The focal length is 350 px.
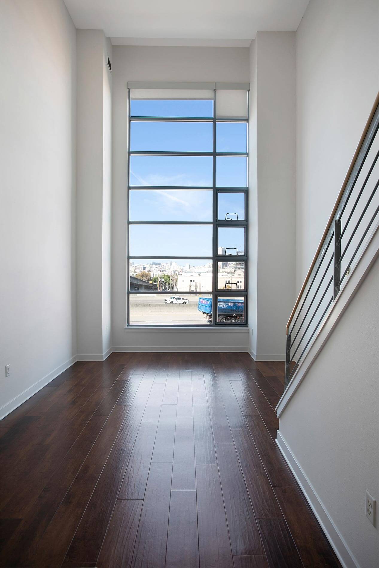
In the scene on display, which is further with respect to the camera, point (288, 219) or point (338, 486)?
point (288, 219)

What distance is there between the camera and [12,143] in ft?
10.8

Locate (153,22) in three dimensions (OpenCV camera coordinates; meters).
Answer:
(-0.52, -3.74, 5.02)

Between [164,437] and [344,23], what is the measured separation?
4388 mm

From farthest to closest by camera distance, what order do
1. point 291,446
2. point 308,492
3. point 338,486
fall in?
point 291,446 → point 308,492 → point 338,486

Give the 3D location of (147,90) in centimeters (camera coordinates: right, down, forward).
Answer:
(-69, -315, 571)

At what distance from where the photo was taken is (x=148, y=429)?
296 centimetres

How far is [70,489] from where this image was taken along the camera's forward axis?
2.13 m

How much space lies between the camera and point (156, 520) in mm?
1868

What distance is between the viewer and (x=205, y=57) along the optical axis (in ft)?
18.6

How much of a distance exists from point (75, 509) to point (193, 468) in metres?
0.79

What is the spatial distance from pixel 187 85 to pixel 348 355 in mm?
5394

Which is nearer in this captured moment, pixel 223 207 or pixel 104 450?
pixel 104 450

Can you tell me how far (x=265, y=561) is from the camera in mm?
1603

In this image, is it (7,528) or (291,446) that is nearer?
(7,528)

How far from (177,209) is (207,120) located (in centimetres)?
156

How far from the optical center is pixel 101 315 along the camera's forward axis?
5.18 m

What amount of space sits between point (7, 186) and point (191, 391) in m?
2.75

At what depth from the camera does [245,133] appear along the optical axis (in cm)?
589

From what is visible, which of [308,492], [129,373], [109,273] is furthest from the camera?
[109,273]

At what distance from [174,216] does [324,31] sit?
3148 millimetres

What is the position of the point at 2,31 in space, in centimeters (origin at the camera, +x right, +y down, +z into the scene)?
(-163, -220, 306)

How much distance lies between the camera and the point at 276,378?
4.38m
